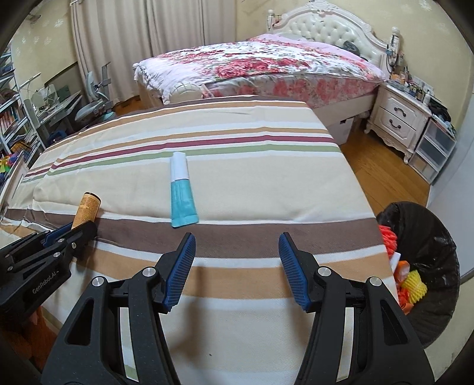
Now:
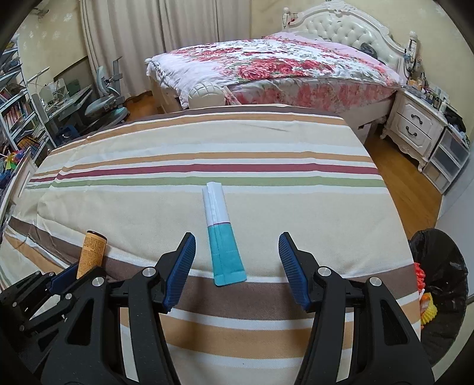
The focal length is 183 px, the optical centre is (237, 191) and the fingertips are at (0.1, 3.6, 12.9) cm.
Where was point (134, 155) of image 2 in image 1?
[119, 141]
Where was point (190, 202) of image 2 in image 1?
[161, 170]
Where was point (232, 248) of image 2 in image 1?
[188, 197]
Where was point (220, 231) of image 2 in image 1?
[179, 185]
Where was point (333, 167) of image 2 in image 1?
[286, 137]
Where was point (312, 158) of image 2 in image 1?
[266, 131]
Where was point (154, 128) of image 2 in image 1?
[137, 121]
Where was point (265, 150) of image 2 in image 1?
[226, 128]
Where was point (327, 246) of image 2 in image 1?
[273, 196]
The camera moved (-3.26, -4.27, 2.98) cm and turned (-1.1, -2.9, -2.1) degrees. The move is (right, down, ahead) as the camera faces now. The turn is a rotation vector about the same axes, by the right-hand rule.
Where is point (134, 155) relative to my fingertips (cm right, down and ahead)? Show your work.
In image 1: (119, 141)
Lens distortion: too large to triangulate
Depth ≈ 23.0 cm
Right of the camera ≈ -15.0 cm
Down from the camera ≈ -5.2 cm
Offset = (right, down, depth) − fingertips = (-15.0, -5.2, 23.0) − (0.1, 3.6, 12.9) = (-15.1, -8.8, 10.1) cm
Between the fingers? no
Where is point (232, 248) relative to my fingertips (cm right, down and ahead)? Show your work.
In image 1: (188, 197)
Lens distortion: small
Corrected for the turn = (188, 197) rotated by (1.1, 2.9, 2.1) degrees = (198, 192)
Shift in y = 192 − 248 = -56 px
Pixels from centre = 192 − 191 = 1 px
Depth = (focal length × move down − pixels from centre × move ahead) / shift = (183 × (-4.27) − 1 × 2.98) / (-56) = (-781.41 − 2.98) / (-56) = -784.39 / (-56) = 14.0 cm
Right of the camera = (x − centre x) × depth / focal length = (232 − 237) × 14.0 / 183 = -0.4 cm
Down from the camera = (y − centre y) × depth / focal length = (248 − 191) × 14.0 / 183 = 4.4 cm
Offset = (right, down, depth) − fingertips = (-0.4, 4.4, 14.0) − (0.1, 3.6, 12.9) = (-0.5, 0.8, 1.1) cm
Between the fingers? maybe
